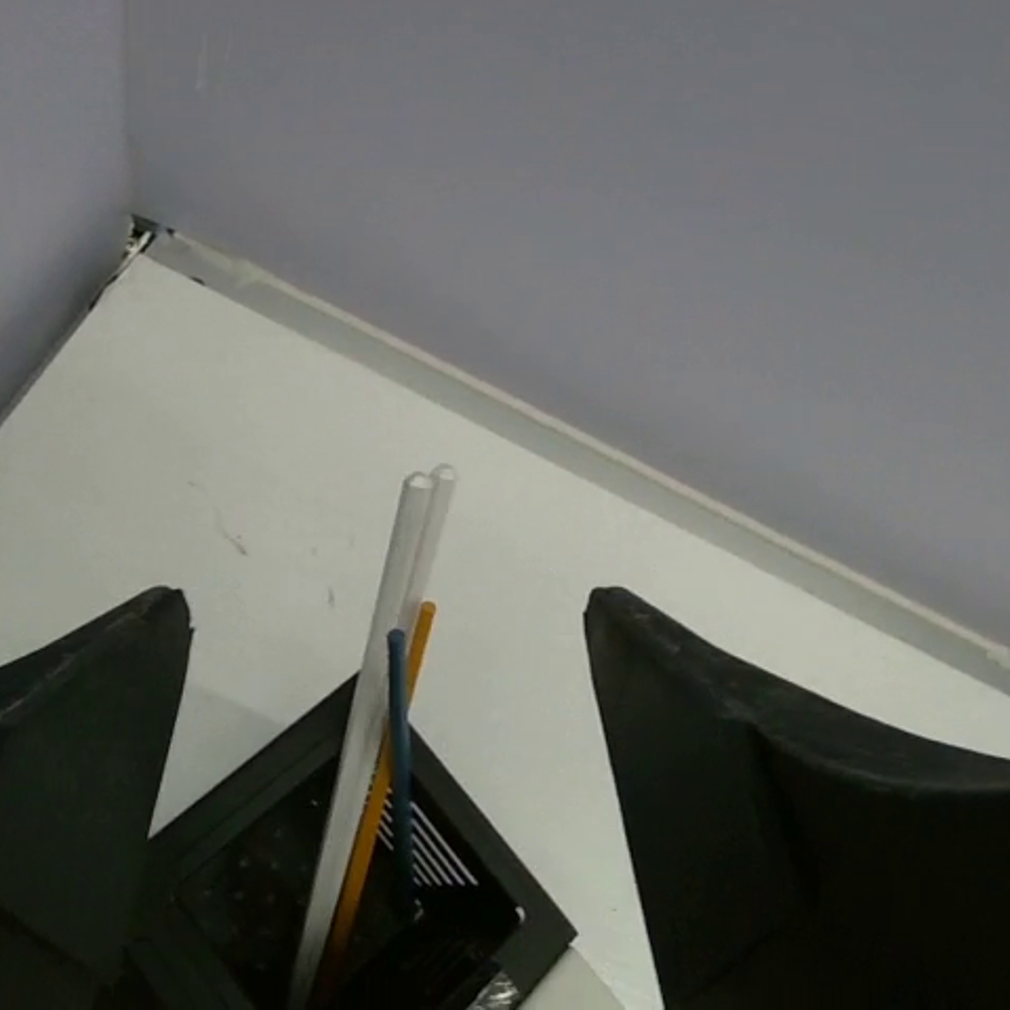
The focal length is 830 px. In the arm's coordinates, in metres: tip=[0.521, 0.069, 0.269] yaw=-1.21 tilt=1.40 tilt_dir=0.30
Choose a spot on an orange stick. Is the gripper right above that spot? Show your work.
Orange stick: pixel (373, 821)
Where the gripper would land: (287, 752)
Error right in the image ≈ 0.031 m
Error up in the image ≈ -0.016 m
Image right, in the arm's axes = (cos(yaw), sin(yaw)) = (cos(-1.21), sin(-1.21)) = (0.353, -0.936)
Image up, in the arm's axes = (-sin(yaw), cos(yaw)) = (0.936, 0.353)
Move = error right · image right + error up · image up = 0.031 · (0.353, -0.936) + (-0.016) · (0.936, 0.353) = (-0.004, -0.035) m
New position = tip + move = (0.521, 0.069) + (-0.004, -0.035) = (0.517, 0.034) m
Length of the move = √((-0.004)² + (-0.035)²) = 0.035 m
Lined up (within 0.02 m)? 0.035 ≥ 0.02, so no
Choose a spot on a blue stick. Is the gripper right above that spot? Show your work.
Blue stick: pixel (402, 739)
Where the gripper would land: (287, 752)
Error right in the image ≈ 0.030 m
Error up in the image ≈ 0.001 m
Image right, in the arm's axes = (cos(yaw), sin(yaw)) = (cos(-1.21), sin(-1.21)) = (0.353, -0.936)
Image up, in the arm's axes = (-sin(yaw), cos(yaw)) = (0.936, 0.353)
Move = error right · image right + error up · image up = 0.030 · (0.353, -0.936) + 0.001 · (0.936, 0.353) = (0.012, -0.028) m
New position = tip + move = (0.521, 0.069) + (0.012, -0.028) = (0.533, 0.041) m
Length of the move = √(0.012² + (-0.028)²) = 0.030 m
Lined up (within 0.02 m)? 0.030 ≥ 0.02, so no
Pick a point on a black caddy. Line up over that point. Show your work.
Black caddy: pixel (373, 924)
Where the gripper would land: (287, 752)
Error right in the image ≈ 0.051 m
Error up in the image ≈ -0.043 m
Image right, in the arm's axes = (cos(yaw), sin(yaw)) = (cos(-1.21), sin(-1.21)) = (0.353, -0.936)
Image up, in the arm's axes = (-sin(yaw), cos(yaw)) = (0.936, 0.353)
Move = error right · image right + error up · image up = 0.051 · (0.353, -0.936) + (-0.043) · (0.936, 0.353) = (-0.022, -0.063) m
New position = tip + move = (0.521, 0.069) + (-0.022, -0.063) = (0.499, 0.006) m
Length of the move = √((-0.022)² + (-0.063)²) = 0.067 m
Already lined up (within 0.02 m)? 0.067 ≥ 0.02, so no
